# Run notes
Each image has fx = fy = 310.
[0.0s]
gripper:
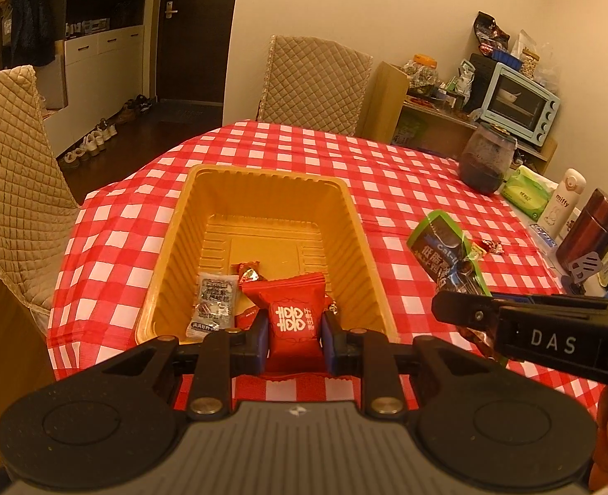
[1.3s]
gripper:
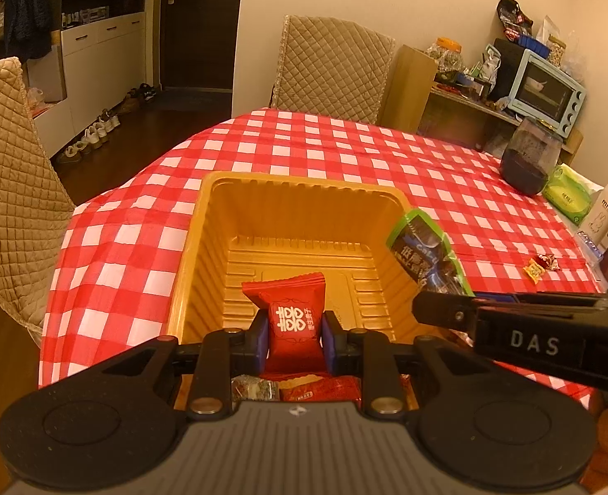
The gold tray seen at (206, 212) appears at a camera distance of 26.0 cm.
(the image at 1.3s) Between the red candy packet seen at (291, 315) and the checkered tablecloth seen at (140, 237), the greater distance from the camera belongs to the checkered tablecloth.
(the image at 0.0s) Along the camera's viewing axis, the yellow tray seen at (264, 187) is 41.6 cm out.
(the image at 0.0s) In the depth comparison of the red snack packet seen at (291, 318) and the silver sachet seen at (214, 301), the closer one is the red snack packet.
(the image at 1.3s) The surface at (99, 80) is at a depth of 173.6 cm.
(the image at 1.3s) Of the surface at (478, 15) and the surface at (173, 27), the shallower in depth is the surface at (478, 15).
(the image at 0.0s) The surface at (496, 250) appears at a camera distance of 49.0 cm.
